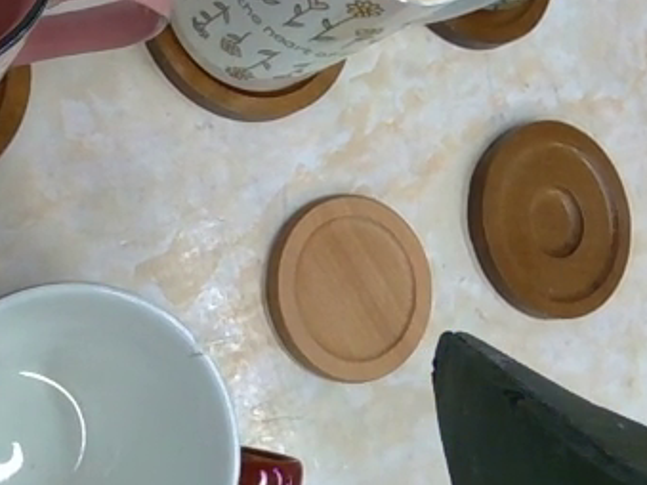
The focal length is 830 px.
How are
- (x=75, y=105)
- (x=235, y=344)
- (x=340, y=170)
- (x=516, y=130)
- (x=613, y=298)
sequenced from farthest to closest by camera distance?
(x=613, y=298) → (x=516, y=130) → (x=340, y=170) → (x=235, y=344) → (x=75, y=105)

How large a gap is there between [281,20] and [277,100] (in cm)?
7.9

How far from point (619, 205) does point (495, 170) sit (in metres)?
0.09

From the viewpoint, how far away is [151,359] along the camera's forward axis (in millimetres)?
274

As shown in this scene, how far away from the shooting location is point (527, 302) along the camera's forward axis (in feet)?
1.50

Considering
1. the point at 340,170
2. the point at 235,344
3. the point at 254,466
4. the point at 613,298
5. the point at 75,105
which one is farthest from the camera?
the point at 613,298

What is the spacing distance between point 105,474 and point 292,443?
4.28 inches

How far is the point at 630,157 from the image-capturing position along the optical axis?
0.53 m

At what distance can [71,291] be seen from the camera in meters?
0.25

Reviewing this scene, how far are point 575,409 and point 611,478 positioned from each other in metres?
0.02

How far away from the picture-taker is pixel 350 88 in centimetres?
42.0

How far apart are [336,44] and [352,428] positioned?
0.18m

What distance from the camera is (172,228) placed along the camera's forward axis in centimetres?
36.0

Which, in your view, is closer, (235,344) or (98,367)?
(98,367)

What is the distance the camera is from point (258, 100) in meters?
0.38

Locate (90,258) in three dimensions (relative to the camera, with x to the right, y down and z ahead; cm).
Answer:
(-9.9, 0.7, 33.8)

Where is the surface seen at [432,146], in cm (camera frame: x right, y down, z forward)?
(5.4, -5.0, 44.5)

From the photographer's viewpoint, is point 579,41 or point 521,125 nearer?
point 521,125

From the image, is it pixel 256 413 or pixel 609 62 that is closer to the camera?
pixel 256 413

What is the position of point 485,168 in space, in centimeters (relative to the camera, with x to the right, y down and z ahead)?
(8.3, -3.8, 45.2)

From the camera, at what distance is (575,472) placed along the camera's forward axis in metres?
0.10

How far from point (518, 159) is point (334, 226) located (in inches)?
4.79

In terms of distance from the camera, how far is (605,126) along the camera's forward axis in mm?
517
